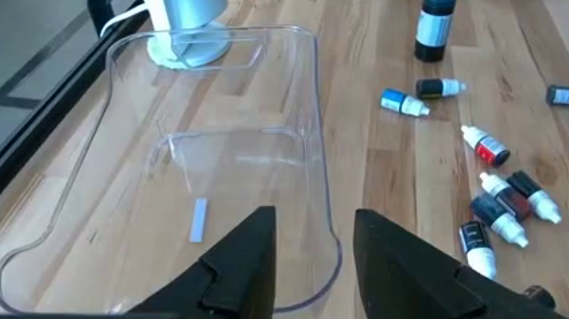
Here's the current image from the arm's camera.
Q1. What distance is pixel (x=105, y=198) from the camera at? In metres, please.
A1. 0.385 m.

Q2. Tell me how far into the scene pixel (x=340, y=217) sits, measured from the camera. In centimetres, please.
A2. 35.7 cm.

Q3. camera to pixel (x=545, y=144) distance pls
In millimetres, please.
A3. 403 mm.

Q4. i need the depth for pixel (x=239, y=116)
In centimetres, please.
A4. 45.6 cm.

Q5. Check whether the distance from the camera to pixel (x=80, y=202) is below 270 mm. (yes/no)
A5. No.

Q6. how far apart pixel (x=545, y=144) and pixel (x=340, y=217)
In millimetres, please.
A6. 211 mm.

